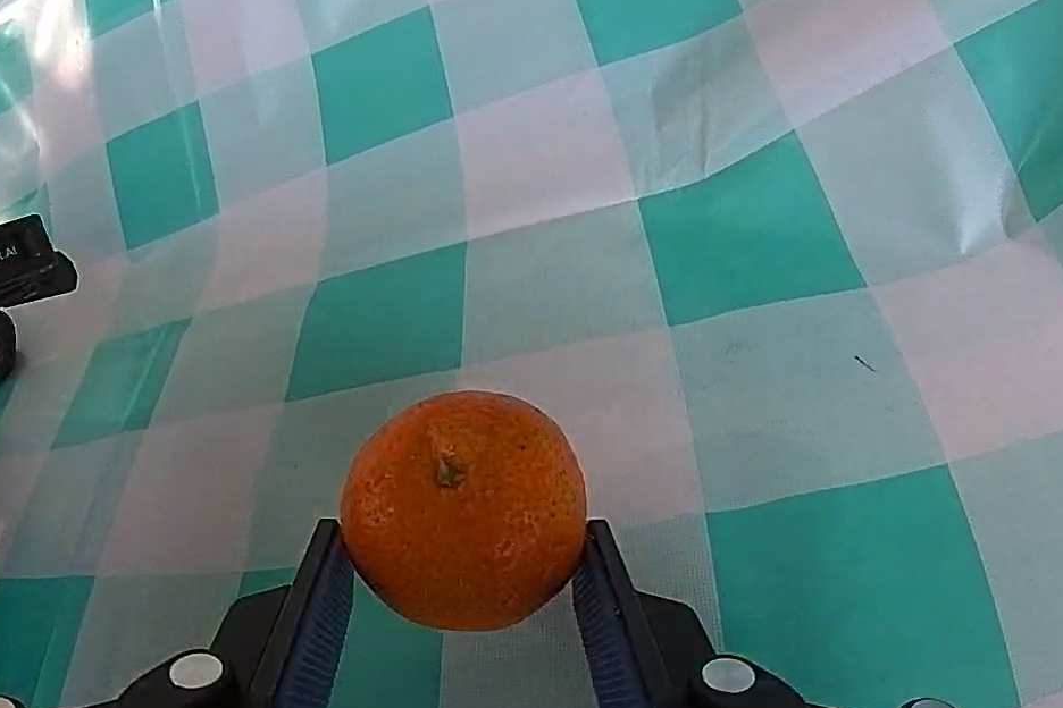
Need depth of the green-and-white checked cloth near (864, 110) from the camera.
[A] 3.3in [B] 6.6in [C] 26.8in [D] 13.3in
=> [B] 6.6in
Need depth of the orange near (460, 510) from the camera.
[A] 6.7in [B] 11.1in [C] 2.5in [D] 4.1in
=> [D] 4.1in
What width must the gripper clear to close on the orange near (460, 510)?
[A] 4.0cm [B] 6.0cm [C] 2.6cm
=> [A] 4.0cm
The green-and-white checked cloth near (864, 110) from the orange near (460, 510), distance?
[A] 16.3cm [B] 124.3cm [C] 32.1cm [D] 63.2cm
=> [A] 16.3cm
